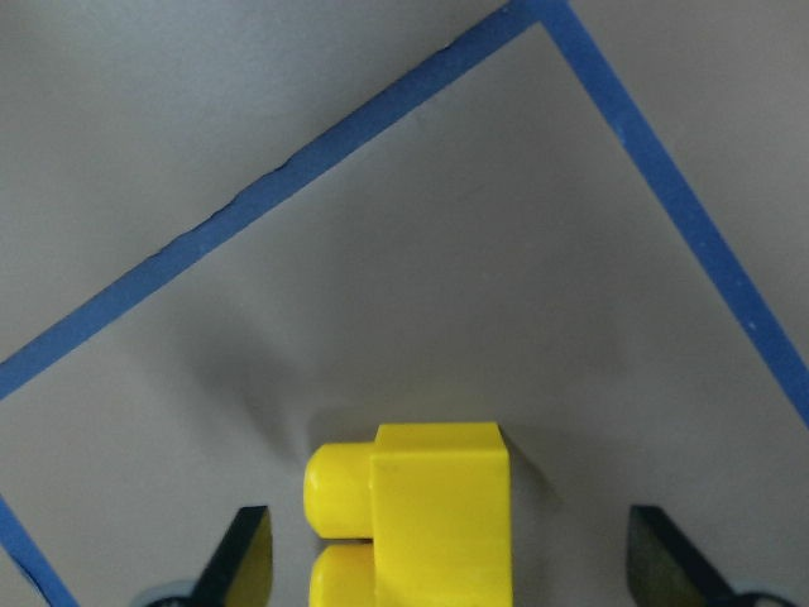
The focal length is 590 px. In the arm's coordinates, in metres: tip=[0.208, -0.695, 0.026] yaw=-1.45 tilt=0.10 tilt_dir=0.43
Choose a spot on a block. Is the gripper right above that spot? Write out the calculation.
Block: at (424, 507)
Spot straight below the gripper: (453, 516)
Gap right in the image ≈ -0.009 m
Gap up in the image ≈ 0.003 m
Image right, in the arm's axes = (cos(yaw), sin(yaw)) = (cos(-1.45), sin(-1.45)) = (0.121, -0.993)
Image up, in the arm's axes = (-sin(yaw), cos(yaw)) = (0.993, 0.121)
Move = gap right × image right + gap up × image up = -0.009 × (0.121, -0.993) + 0.003 × (0.993, 0.121) = (0.002, 0.009) m
Goal = tip + move = (0.208, -0.695) + (0.002, 0.009) = (0.210, -0.686) m
Length of the move = √(0.002² + 0.009²) = 0.009 m
Lined up (within 0.02 m)? 0.009 < 0.02, so yes
